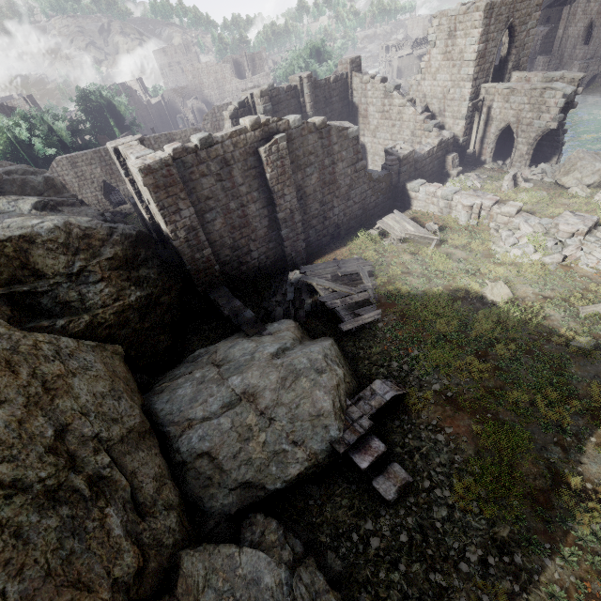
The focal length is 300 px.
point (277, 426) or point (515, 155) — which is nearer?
point (277, 426)

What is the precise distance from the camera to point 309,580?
620cm

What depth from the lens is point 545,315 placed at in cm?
1112

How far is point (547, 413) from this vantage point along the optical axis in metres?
8.27

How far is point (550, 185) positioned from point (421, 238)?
33.5 ft

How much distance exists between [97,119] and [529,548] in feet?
211

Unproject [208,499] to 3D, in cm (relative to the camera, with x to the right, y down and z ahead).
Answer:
(-246, 529, 801)

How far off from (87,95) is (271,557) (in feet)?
211

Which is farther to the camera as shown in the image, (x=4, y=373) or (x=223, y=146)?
(x=223, y=146)

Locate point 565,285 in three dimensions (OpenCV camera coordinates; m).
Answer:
(10.64, -0.58, 12.05)

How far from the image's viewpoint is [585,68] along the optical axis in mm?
40688

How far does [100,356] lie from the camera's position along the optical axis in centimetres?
904

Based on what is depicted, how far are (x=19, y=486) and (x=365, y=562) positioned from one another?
7134mm

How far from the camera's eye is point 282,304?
569 inches

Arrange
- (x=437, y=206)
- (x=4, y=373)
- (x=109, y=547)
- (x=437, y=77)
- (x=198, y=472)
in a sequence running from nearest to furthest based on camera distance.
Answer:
1. (x=109, y=547)
2. (x=4, y=373)
3. (x=198, y=472)
4. (x=437, y=206)
5. (x=437, y=77)

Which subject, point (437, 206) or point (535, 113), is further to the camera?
point (535, 113)

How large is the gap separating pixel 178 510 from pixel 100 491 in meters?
1.90

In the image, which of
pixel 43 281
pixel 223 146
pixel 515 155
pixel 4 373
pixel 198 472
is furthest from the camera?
pixel 515 155

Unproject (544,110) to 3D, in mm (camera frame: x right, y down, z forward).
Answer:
(16029, -12508, 19766)

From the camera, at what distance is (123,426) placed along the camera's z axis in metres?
7.82

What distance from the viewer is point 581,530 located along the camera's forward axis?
6.40 m

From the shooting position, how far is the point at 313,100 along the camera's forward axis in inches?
923

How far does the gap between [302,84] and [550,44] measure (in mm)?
57046
